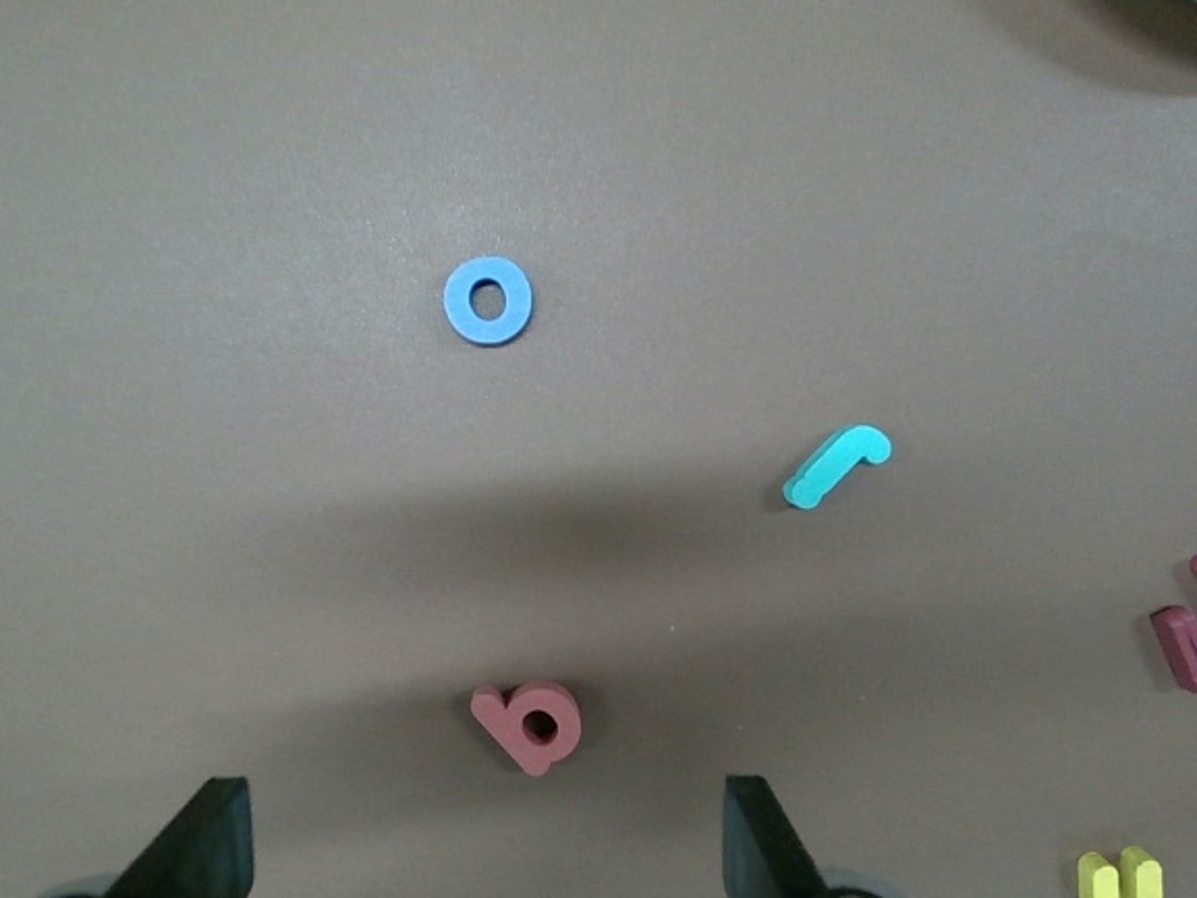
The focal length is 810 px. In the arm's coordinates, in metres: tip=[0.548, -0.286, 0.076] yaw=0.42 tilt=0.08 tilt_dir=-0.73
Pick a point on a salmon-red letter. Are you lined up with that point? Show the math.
Salmon-red letter: pixel (530, 724)
Spot straight below the gripper: (497, 650)
Offset right in the picture ≈ 0.009 m
Offset up in the picture ≈ -0.024 m
Picture right, in the arm's axes = (cos(yaw), sin(yaw)) = (cos(0.42), sin(0.42)) = (0.913, 0.408)
Picture up, in the arm's axes = (-sin(yaw), cos(yaw)) = (-0.408, 0.913)
Move = offset right * picture right + offset up * picture up = 0.009 * (0.913, 0.408) + (-0.024) * (-0.408, 0.913) = (0.018, -0.018) m
Goal = tip + move = (0.548, -0.286) + (0.018, -0.018) = (0.566, -0.304) m
Distance to move = sqrt(0.018^2 + (-0.018)^2) = 0.025 m
Lined up (within 0.02 m)? 0.025 >= 0.02, so no
